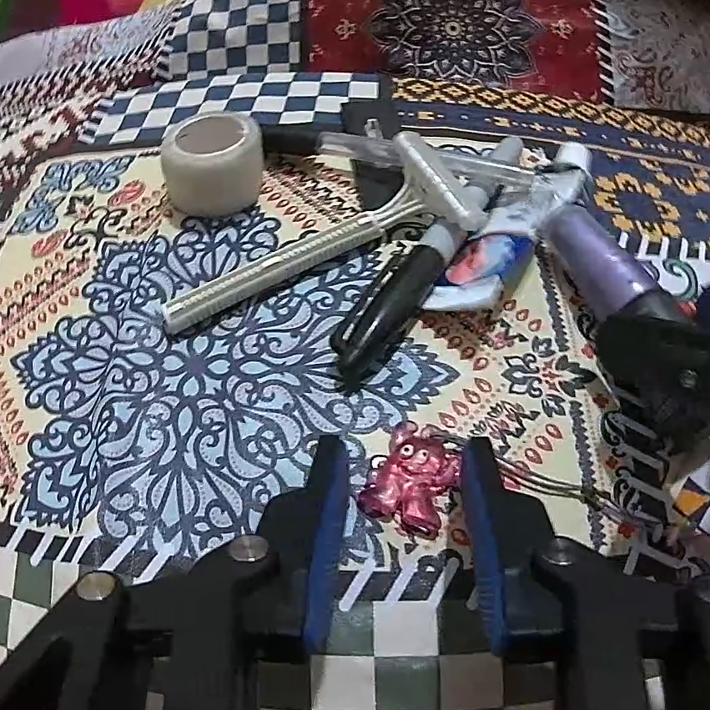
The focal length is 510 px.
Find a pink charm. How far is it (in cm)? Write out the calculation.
Location: (408, 478)
Edge pixels: (380, 464), (445, 493)
Size in the image = sqrt((445 - 380)^2 + (493 - 464)^2) = 71 px
True size: about 1.8 cm
Distance = focal length * true size / size in the image = 510 * 1.8 / 71 = 12.9 cm
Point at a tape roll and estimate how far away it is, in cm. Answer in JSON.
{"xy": [214, 161], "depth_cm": 15.7}
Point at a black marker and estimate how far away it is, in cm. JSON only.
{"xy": [397, 298], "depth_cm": 14.7}
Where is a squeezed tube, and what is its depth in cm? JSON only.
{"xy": [490, 254], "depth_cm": 16.2}
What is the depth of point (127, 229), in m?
0.172
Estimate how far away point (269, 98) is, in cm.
22.4
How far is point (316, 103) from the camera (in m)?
0.223
